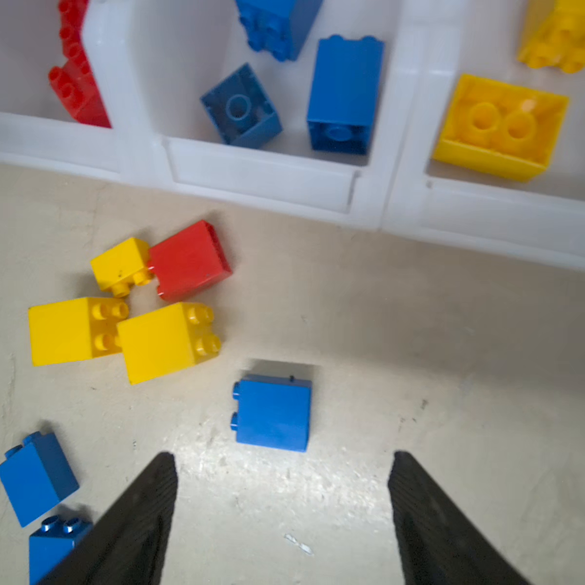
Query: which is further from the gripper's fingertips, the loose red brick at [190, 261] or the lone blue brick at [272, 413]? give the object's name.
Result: the loose red brick
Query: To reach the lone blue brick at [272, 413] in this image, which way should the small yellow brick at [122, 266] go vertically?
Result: down
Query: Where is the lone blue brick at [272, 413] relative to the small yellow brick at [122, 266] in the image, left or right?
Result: right
